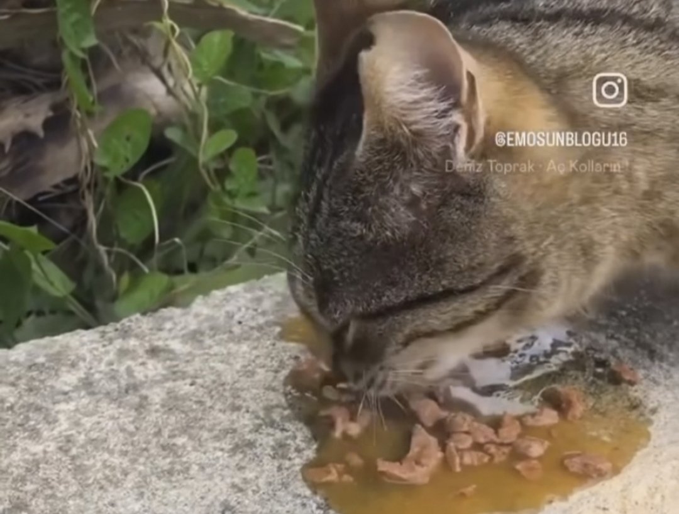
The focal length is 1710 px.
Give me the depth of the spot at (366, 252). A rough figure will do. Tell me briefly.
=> 56 centimeters.
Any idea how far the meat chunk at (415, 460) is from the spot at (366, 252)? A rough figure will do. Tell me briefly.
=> 7 centimeters or so.
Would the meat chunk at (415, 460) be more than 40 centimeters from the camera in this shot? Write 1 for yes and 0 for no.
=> 1
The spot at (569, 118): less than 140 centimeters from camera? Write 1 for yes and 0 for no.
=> 1
